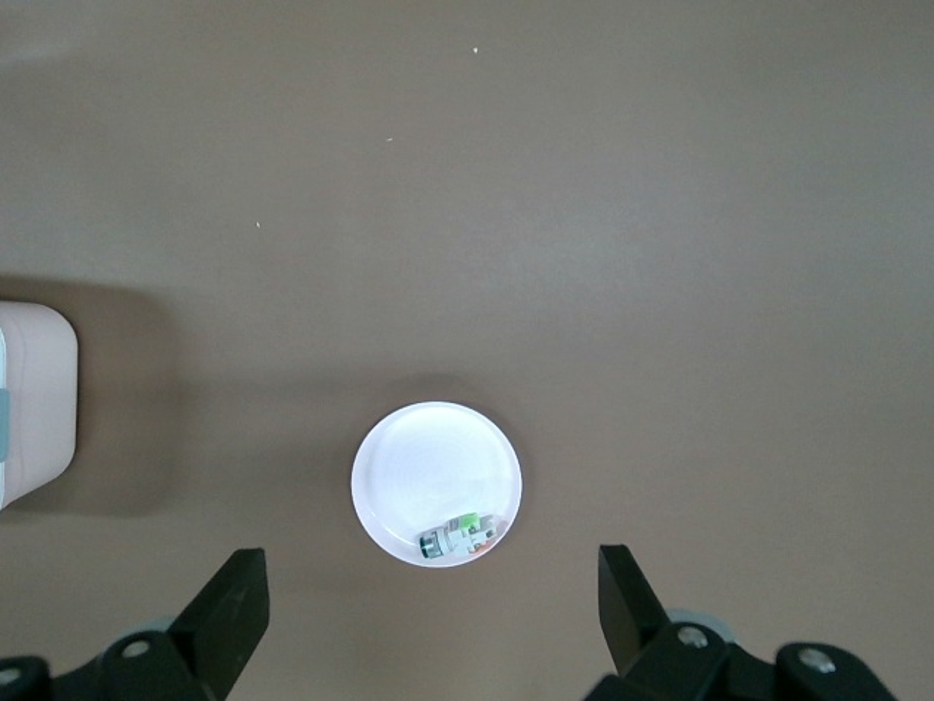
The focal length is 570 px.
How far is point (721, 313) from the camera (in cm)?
60.8
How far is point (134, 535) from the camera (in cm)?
63.8
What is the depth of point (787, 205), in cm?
59.7
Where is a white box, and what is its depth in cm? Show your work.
Position in the image: (37, 336)
Edges: (38, 305), (38, 487)
Span in the image = 487 - 305 = 182 px
Actual span ~ 18.4 cm
Depth = focal length * actual span / span in the image = 570 * 18.4 / 182 = 57.6 cm
